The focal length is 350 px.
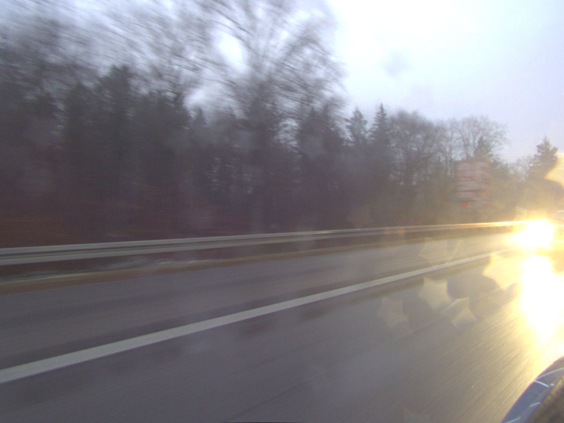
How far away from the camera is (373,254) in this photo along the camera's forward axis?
1208 centimetres

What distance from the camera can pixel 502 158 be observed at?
263 feet

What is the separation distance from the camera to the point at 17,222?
33.5 feet

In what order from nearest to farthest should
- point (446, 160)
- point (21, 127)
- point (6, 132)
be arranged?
point (6, 132) < point (21, 127) < point (446, 160)

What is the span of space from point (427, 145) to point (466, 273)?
3433cm

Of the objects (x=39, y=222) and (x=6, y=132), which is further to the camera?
(x=6, y=132)

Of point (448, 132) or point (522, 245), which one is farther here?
point (448, 132)

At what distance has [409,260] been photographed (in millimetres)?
10665

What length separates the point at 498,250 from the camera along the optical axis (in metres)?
13.7

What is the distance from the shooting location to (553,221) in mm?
13679

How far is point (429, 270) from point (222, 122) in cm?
832

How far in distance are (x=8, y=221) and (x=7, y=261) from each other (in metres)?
4.65

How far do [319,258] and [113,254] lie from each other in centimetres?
596

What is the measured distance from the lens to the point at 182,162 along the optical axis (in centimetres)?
3188

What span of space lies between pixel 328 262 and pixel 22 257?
727cm

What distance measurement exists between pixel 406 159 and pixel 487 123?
133ft

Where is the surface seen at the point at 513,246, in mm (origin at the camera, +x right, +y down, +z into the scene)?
(9765, 1436, 15341)

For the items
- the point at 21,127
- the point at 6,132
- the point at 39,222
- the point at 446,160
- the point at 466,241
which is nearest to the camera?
the point at 39,222

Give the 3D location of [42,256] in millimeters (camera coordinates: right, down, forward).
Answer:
(-4789, 860, 6763)

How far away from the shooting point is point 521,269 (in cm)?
945

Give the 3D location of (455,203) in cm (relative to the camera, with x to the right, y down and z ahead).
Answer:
(1430, -62, 2966)

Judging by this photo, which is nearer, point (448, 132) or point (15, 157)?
point (15, 157)

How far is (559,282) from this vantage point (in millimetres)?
7767
